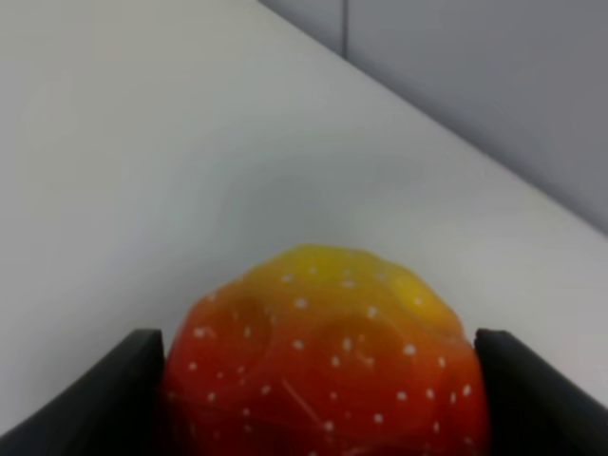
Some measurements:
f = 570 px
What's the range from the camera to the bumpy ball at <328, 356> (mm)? 88 mm.
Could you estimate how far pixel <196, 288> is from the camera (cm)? 20.6 cm.
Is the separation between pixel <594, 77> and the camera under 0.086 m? No.
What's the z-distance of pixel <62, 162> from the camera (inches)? 9.2 in.
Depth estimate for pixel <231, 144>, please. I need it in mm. 241 mm.
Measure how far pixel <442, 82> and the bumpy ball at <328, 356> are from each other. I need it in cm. 18.0 cm.
